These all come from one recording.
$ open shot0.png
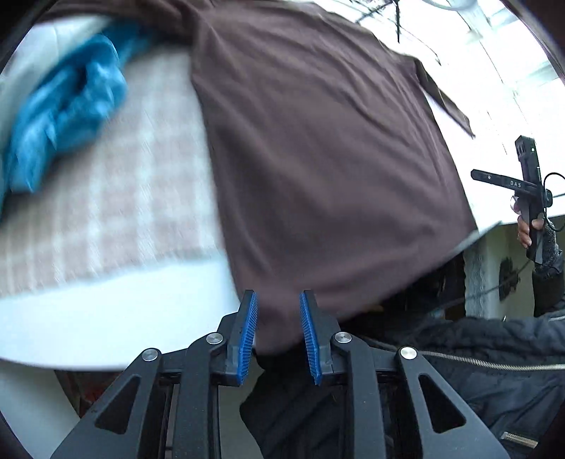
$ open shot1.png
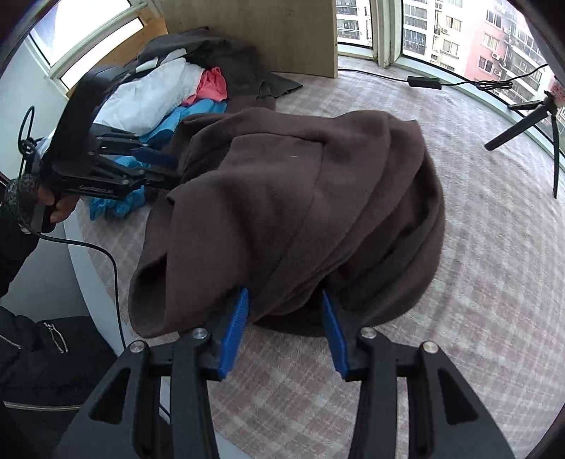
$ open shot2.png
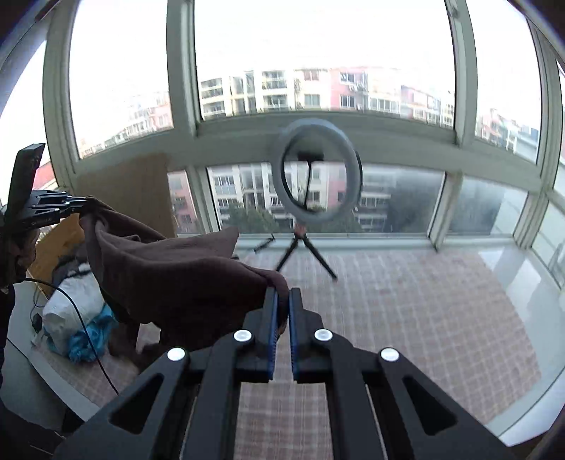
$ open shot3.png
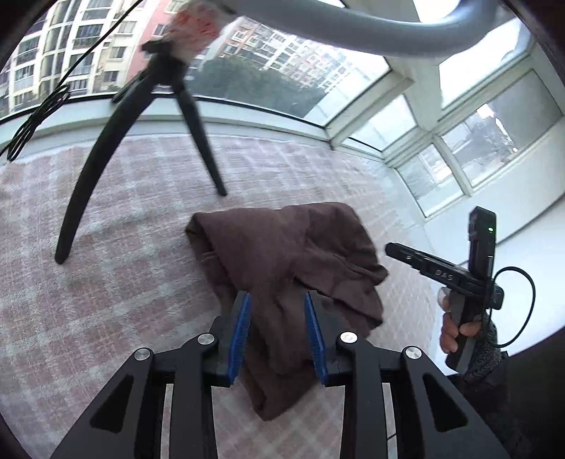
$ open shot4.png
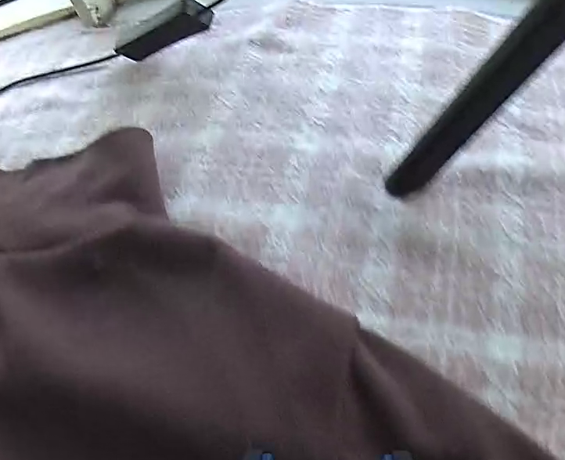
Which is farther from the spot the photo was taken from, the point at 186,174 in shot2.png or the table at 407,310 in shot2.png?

The point at 186,174 in shot2.png

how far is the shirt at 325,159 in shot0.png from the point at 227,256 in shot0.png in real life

135 millimeters

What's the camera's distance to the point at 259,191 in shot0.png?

191 millimeters

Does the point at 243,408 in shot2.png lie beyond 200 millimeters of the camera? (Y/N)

Y

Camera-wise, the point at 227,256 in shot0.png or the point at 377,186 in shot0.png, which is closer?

The point at 227,256 in shot0.png

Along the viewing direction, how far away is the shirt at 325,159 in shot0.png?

210 millimeters

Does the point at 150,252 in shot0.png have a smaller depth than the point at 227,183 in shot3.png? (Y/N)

Y

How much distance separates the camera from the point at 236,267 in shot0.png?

179 millimeters

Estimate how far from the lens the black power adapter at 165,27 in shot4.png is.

258 millimeters

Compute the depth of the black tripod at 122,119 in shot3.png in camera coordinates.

104 millimeters

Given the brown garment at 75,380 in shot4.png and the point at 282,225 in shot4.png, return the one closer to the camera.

The brown garment at 75,380 in shot4.png

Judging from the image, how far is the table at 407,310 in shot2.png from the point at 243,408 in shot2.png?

522 millimeters

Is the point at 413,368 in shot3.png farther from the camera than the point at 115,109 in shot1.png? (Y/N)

N

